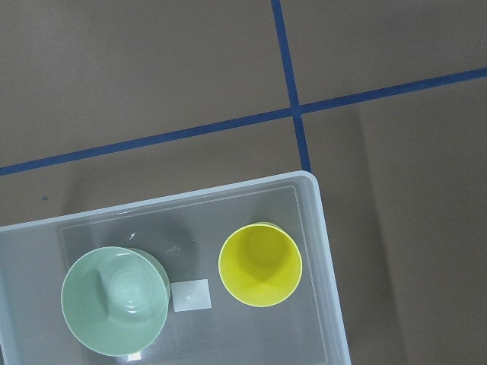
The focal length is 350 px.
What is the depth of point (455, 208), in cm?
38.4
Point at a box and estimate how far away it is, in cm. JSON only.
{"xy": [324, 251], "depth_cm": 31.4}
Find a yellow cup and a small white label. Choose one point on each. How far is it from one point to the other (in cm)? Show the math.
Yellow cup: at (261, 265), depth ≈ 40.1 cm
Small white label: at (191, 294), depth ≈ 41.6 cm
Gap across the image ≈ 9.0 cm
Depth gap = 41.6 - 40.1 = 1.5 cm
Total distance = √(gap across the image² + depth gap²) = √(9.0² + 1.5²) = 9.1 cm
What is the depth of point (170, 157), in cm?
41.2
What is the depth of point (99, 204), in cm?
42.3
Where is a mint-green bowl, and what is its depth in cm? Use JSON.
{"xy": [113, 301], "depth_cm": 42.6}
